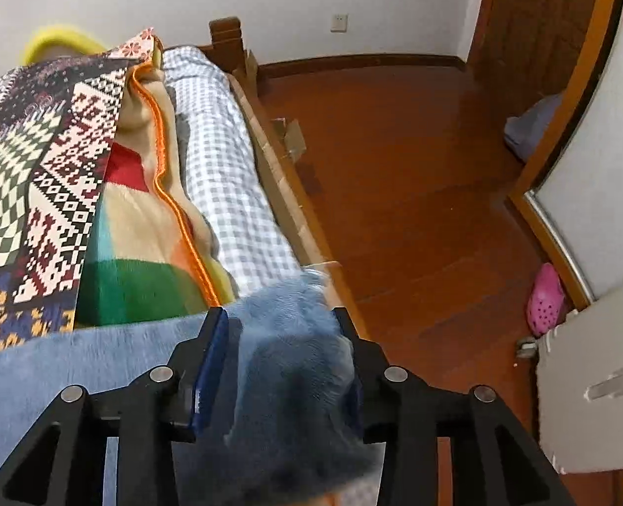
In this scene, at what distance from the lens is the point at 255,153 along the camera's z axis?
424 mm

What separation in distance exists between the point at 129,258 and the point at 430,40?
205.1cm

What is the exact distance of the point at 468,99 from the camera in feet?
4.507

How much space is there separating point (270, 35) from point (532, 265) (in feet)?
4.710

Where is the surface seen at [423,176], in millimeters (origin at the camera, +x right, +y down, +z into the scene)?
(402, -266, 1009)

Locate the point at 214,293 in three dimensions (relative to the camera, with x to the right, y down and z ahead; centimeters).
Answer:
(-6.4, 2.7, 19.5)

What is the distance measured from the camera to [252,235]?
28.4 cm

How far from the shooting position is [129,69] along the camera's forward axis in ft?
0.845

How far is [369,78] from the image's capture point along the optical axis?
4.500ft

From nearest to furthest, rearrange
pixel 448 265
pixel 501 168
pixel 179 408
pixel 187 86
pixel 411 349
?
pixel 179 408 → pixel 187 86 → pixel 411 349 → pixel 448 265 → pixel 501 168

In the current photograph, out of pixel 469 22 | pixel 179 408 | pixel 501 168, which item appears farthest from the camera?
pixel 469 22

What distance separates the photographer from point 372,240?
85.3cm

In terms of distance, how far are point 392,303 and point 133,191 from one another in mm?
679

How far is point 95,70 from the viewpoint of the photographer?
0.258 m

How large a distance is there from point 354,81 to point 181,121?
125.7 cm

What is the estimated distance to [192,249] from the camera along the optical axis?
0.200 metres

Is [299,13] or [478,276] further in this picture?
[299,13]

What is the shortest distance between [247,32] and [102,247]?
4.470ft

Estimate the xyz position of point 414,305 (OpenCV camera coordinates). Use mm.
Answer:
(269, 135, 757)

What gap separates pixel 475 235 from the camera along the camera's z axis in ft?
2.926

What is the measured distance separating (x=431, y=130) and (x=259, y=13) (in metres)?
0.911

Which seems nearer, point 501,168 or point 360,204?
point 360,204

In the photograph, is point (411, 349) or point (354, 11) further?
point (354, 11)
